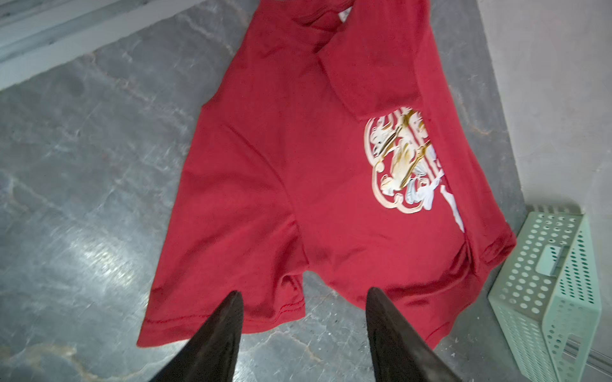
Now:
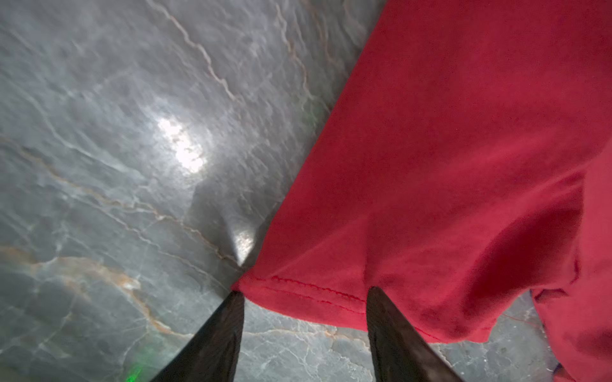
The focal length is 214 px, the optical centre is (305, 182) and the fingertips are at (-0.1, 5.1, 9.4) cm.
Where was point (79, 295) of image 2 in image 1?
[37, 370]
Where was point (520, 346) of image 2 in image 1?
[347, 316]
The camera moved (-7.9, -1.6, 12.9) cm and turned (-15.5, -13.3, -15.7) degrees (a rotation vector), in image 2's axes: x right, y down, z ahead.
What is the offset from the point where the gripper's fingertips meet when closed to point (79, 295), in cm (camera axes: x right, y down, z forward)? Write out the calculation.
In image 1: (37, 370)
Lens distortion: small, but non-square pixels can throw off triangulation
Depth: about 8.0 cm
Right of the camera: about -8.4 cm
Down from the camera: about 4.0 cm
Offset = (right, down, depth) - fingertips = (-8.4, 4.0, 8.0) - (-0.1, 5.1, 9.4) = (-8.3, -1.1, -1.4) cm
Is that point where the fingertips would close? no
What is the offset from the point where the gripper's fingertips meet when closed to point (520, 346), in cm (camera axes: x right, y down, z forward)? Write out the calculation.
In image 1: (347, 316)
Lens distortion: small
Without the rotation = (347, 316) rotated by (15.5, 13.3, 15.7) degrees = (364, 263)
Shift in x = 364 - 520 = -156 px
Pixels from centre = 364 - 305 = 59 px
Depth = (focal length * move right - pixels from centre * move ahead) / shift = (214 * (-7.9) - 59 * 12.9) / (-156) = (-1690.6 - 761.1) / (-156) = -2451.7 / (-156) = 15.7 cm
Right of the camera: about 15.8 cm
Down from the camera: about 11.3 cm
Offset = (right, down, depth) - fingertips = (15.8, 11.3, 15.7) - (-0.1, 5.1, 9.4) = (15.9, 6.2, 6.3) cm
Is that point where the fingertips would close? no
